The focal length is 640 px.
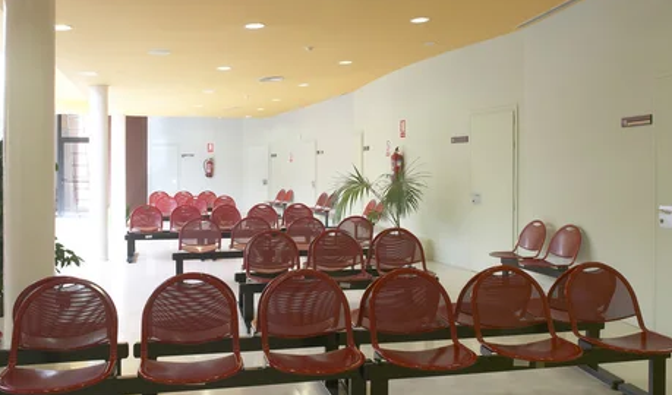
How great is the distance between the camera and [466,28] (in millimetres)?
7252

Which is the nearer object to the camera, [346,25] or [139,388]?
[139,388]

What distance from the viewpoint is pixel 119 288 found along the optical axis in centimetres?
812

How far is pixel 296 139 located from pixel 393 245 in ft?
37.4

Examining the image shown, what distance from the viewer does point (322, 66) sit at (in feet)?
31.7

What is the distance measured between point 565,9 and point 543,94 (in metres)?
0.98

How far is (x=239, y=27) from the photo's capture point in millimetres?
6891

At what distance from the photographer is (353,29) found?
714 cm

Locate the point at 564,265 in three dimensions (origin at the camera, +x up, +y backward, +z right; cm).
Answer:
(-73, -687, 244)

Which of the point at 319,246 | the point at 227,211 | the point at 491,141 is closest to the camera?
the point at 319,246

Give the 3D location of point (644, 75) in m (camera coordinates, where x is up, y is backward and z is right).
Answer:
(1.12, -5.89, 2.82)

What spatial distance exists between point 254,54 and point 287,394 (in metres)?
5.41

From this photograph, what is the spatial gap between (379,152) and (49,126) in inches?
322

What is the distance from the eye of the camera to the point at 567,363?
3.54 metres

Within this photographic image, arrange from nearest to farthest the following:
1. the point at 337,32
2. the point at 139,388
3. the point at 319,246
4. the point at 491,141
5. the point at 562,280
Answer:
1. the point at 139,388
2. the point at 562,280
3. the point at 319,246
4. the point at 337,32
5. the point at 491,141

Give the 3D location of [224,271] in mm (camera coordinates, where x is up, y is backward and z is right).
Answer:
(-1102, -9546, -1658)

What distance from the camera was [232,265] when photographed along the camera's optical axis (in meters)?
10.2

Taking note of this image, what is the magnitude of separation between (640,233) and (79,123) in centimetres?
1845

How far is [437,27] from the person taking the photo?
7113 millimetres

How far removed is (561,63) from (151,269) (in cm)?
643

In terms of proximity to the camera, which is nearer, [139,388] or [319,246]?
[139,388]

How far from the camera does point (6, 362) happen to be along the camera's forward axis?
3.43 m
